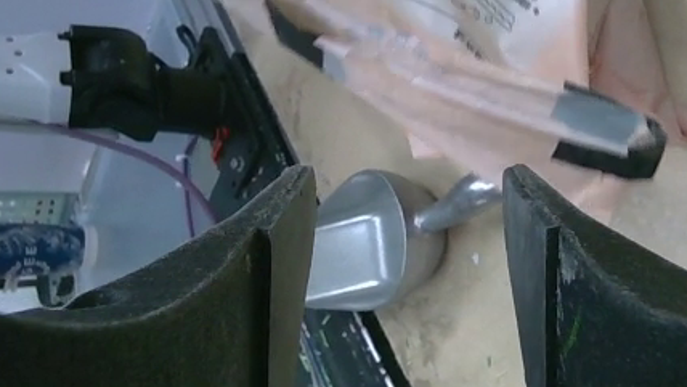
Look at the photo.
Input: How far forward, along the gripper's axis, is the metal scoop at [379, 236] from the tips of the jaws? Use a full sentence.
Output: The axial distance from the jaws to the metal scoop at [379, 236] is 9 centimeters.
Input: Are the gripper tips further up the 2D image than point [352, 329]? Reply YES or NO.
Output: YES.
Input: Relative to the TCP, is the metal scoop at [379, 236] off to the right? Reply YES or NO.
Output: NO
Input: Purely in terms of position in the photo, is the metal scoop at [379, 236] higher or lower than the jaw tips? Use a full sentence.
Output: The metal scoop at [379, 236] is lower in the photo.
